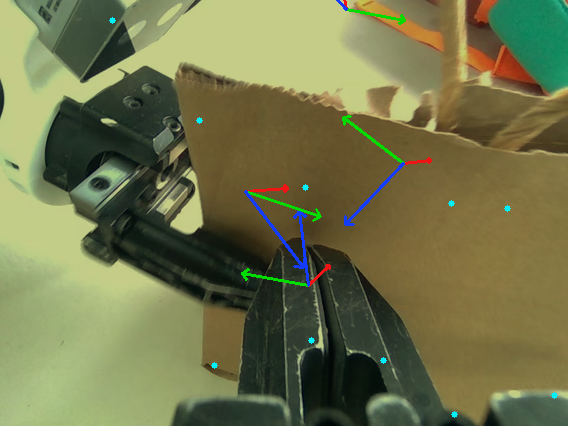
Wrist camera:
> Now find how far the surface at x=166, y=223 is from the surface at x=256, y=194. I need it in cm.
4.8 cm.
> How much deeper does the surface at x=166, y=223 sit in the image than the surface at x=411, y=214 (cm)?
4.5 cm.
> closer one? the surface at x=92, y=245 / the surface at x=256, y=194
The surface at x=256, y=194.
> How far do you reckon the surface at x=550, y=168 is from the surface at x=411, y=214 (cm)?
3.0 cm.
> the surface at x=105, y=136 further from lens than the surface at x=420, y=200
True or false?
True.
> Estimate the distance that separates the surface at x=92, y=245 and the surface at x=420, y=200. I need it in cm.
11.3 cm.
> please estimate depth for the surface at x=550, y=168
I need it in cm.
7.3 cm.
